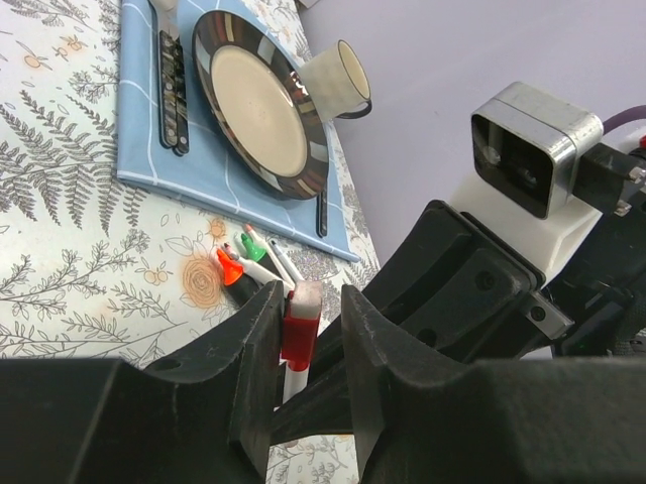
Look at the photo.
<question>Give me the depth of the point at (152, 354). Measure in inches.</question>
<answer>Around 10.3 inches.</answer>
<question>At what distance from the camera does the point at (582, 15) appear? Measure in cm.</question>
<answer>Around 52.9 centimetres.</answer>
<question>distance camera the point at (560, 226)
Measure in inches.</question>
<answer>Around 6.1 inches.</answer>
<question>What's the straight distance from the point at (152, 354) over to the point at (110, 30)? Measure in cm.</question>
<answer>Around 26.1 centimetres.</answer>
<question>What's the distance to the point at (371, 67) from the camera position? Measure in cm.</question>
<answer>Around 67.9 centimetres.</answer>
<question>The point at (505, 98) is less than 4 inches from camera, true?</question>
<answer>No.</answer>
